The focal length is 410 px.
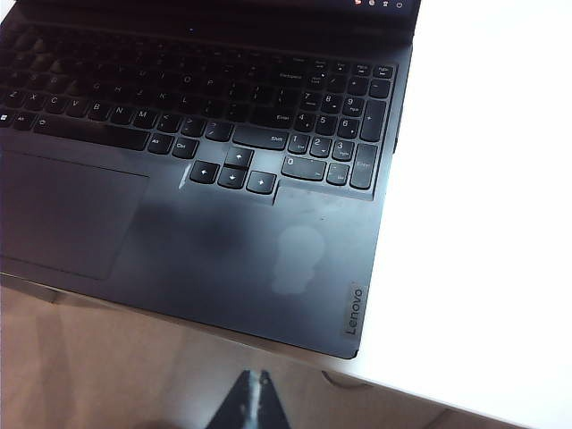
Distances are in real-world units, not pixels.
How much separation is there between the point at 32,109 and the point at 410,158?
0.977ft

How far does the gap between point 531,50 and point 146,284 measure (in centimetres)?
33.6

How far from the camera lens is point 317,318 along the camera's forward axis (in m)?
0.235

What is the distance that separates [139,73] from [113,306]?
7.26 inches

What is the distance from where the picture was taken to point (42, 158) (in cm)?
30.4

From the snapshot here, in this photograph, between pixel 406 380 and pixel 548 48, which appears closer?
pixel 406 380

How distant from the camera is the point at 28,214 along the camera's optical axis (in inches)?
11.29

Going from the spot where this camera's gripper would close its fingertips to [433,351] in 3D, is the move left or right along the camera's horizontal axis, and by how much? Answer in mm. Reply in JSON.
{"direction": "right", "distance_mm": 92}

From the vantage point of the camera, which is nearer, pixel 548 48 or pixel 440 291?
pixel 440 291

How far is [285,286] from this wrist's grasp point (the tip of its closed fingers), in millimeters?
149

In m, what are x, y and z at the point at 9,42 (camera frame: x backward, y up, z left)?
(-0.363, 0.153, 0.253)

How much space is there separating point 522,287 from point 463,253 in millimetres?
38

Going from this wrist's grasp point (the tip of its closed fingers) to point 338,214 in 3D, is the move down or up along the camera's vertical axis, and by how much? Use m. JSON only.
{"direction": "up", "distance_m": 0.037}

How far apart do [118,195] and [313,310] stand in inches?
6.21

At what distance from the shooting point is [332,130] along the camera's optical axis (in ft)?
0.934

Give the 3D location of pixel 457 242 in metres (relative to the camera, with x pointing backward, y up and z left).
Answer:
(-0.265, -0.019, -0.108)

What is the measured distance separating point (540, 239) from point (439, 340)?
0.094m

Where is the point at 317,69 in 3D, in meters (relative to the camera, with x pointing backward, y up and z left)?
(-0.309, 0.109, -0.020)

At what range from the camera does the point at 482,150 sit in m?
0.290

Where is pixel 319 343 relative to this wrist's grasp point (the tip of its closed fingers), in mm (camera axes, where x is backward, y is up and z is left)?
(-134, -36, -25)

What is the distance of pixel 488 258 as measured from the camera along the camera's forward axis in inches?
10.19

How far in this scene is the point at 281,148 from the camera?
28.4cm

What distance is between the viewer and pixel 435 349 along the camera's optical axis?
0.241 metres

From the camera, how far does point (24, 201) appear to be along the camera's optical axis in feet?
0.956

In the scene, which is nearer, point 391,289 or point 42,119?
point 391,289
